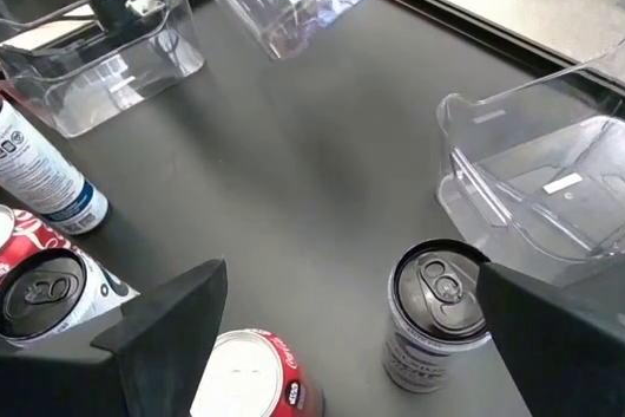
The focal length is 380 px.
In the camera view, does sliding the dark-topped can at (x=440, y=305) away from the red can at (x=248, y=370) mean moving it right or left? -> Right
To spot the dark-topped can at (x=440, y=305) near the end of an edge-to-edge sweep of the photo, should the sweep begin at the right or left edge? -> Left
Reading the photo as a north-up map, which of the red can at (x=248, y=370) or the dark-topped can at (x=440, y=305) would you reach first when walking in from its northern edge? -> The dark-topped can
